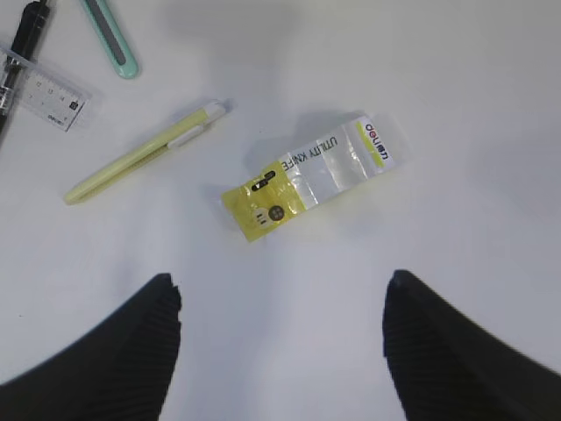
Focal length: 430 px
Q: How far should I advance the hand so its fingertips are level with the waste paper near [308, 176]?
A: roughly 6.2 inches
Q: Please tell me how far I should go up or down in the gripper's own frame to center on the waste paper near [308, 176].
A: down: 1.2 inches
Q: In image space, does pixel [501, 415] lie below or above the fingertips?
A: below
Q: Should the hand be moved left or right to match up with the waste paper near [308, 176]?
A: right
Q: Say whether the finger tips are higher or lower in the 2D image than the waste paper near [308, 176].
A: lower
